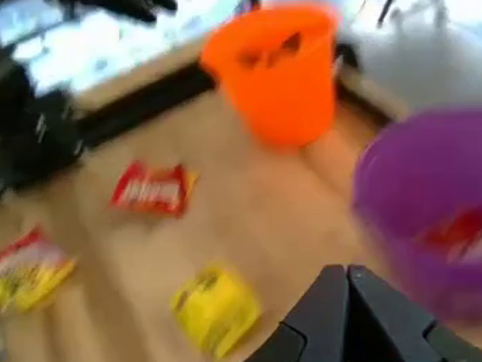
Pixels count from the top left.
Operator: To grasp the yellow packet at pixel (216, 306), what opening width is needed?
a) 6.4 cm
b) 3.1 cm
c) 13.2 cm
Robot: a)
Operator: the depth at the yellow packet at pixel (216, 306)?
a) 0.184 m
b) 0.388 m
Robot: b)
